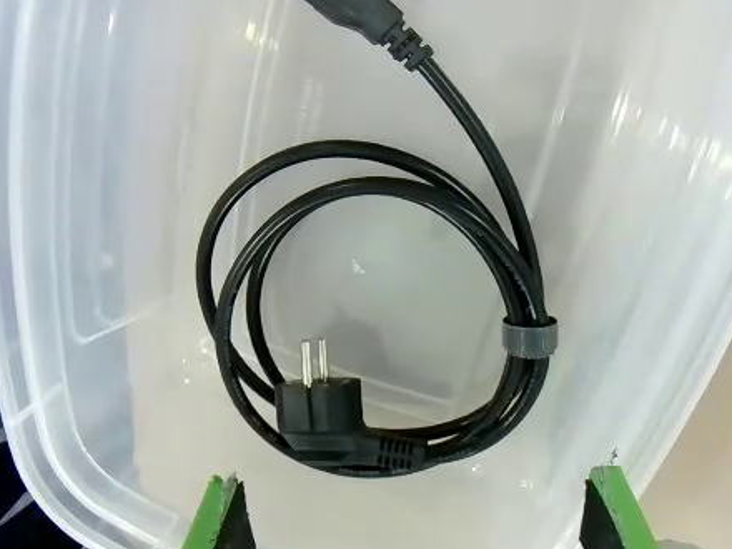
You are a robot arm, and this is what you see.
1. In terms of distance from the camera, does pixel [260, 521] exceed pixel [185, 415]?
yep
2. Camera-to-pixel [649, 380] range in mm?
approx. 132 millimetres
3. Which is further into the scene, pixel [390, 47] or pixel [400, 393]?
pixel [400, 393]
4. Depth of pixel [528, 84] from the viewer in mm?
approx. 210 millimetres
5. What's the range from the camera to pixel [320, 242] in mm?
approx. 255 millimetres
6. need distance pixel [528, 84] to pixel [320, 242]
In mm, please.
approx. 107 millimetres
